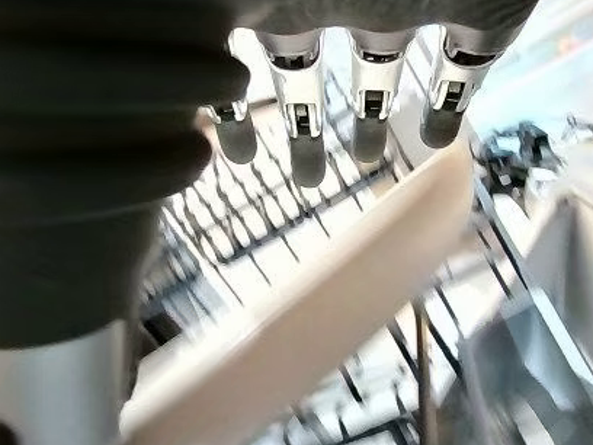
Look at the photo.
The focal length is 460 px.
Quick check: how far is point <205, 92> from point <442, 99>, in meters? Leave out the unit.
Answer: 0.113
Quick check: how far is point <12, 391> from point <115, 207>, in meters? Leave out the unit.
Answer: 0.044
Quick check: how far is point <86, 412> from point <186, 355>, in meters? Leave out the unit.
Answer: 0.068
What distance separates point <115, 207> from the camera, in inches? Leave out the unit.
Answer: 2.6
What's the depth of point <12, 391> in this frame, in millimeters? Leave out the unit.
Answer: 82
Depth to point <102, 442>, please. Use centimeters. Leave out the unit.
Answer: 9.8
